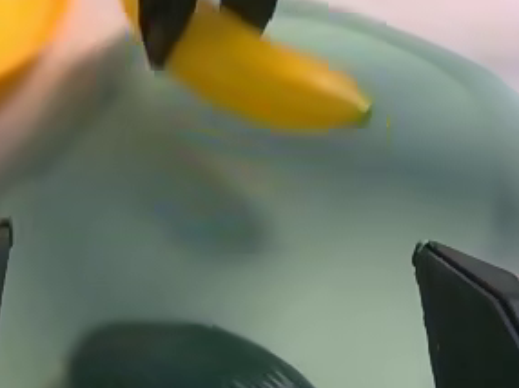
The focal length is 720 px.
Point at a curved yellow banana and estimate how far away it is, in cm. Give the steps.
Location: (260, 80)
Edge pixels: (183, 36), (346, 124)
Size in pixels = √((346 - 183)² + (124 - 36)²) = 185 px
True size ≈ 7.5 cm
Distance = focal length × true size / size in pixels = 720 × 7.5 / 185 = 29.2 cm
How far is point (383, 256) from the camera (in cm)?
29.5
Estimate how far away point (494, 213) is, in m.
0.313
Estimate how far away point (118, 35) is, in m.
0.384
